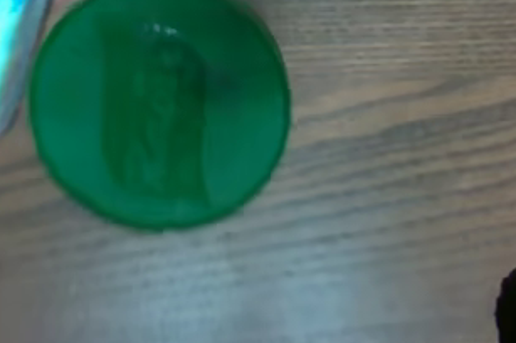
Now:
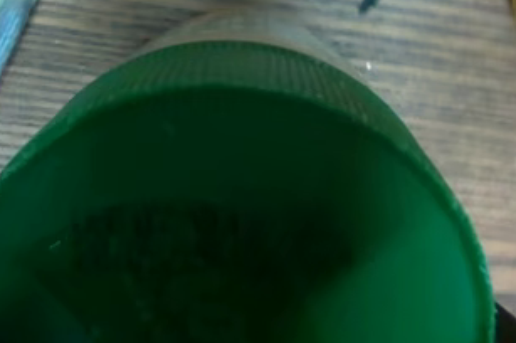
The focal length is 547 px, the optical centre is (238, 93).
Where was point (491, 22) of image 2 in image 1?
out of view
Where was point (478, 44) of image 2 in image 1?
out of view
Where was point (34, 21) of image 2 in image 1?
out of view
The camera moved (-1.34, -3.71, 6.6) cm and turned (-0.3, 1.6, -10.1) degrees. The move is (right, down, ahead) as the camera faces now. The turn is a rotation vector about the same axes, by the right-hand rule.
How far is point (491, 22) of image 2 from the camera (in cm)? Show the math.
Same point in image 1: out of view, so can't triangulate
Estimated depth ≈ 14.2 cm
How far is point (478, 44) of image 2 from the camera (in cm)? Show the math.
Same point in image 1: out of view, so can't triangulate
Estimated depth ≈ 14.3 cm
